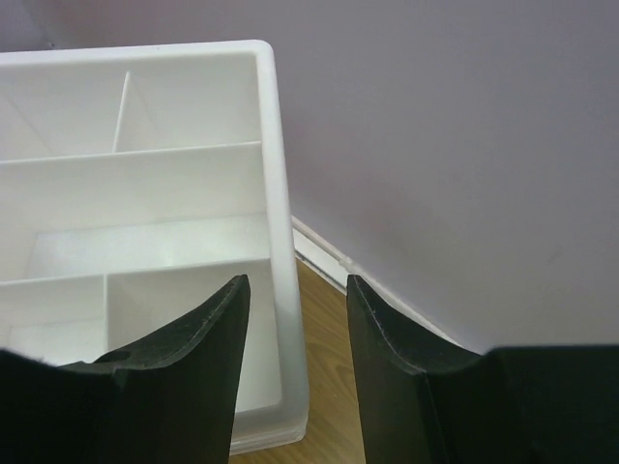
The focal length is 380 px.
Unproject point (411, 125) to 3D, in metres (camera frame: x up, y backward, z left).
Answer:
(0.068, -0.236, -0.062)

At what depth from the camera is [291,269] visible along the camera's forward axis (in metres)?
0.14

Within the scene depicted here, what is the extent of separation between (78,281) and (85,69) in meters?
0.10

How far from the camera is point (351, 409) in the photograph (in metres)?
0.34

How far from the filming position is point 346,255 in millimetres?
422

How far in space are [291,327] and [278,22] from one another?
0.21 metres

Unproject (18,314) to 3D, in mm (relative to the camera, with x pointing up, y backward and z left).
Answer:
(-36, -165, 129)

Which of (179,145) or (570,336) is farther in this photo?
(570,336)

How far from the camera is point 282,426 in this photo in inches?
4.95

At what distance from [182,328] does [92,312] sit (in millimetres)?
103

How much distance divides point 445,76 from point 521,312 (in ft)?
0.64

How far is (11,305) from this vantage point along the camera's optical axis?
0.16 metres

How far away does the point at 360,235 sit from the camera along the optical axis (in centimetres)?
37.6

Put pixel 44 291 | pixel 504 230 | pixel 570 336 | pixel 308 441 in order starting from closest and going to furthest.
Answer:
pixel 44 291
pixel 504 230
pixel 570 336
pixel 308 441

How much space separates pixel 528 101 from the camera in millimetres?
179

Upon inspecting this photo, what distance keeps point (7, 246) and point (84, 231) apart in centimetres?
3.4

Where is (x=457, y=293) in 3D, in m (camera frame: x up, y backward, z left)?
(-0.052, -0.331, -0.128)

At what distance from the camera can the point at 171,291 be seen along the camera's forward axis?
16.0cm

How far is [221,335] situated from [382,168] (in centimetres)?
21.5

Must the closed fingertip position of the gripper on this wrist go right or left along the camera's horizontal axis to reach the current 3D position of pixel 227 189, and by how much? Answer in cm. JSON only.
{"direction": "left", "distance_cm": 3.6}

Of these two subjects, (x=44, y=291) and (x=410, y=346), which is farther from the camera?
(x=44, y=291)

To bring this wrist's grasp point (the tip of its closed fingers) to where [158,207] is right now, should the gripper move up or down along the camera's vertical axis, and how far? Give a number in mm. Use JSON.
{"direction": "up", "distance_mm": 33}

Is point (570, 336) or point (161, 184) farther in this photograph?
point (570, 336)

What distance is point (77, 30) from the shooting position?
49.3cm

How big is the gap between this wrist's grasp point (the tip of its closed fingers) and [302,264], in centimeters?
26.9

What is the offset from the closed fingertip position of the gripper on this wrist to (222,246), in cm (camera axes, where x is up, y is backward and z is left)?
(1.3, -5.0, 4.1)

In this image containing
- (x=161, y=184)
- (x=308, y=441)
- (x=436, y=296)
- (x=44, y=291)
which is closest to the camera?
(x=44, y=291)
